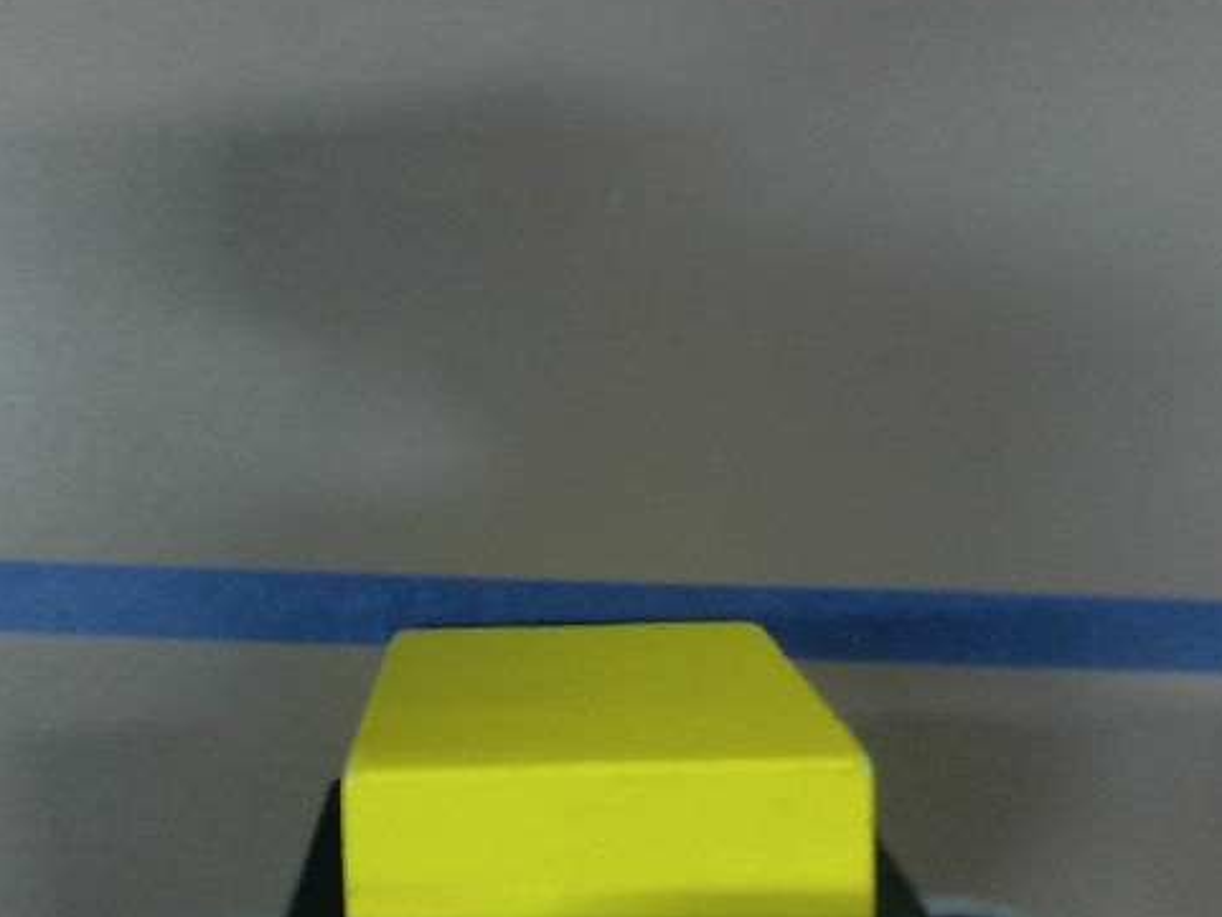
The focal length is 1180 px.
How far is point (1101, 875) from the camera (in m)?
0.163
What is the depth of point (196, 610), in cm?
16.5
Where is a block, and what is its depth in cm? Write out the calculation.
Pixel: (611, 824)
Edge pixels: (344, 821), (872, 821)
Span in the image = 872 - 344 = 528 px
Physical span ≈ 5.0 cm
Distance = focal length · physical span / span in the image = 1180 · 5.0 / 528 = 11.2 cm
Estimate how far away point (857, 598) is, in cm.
16.2
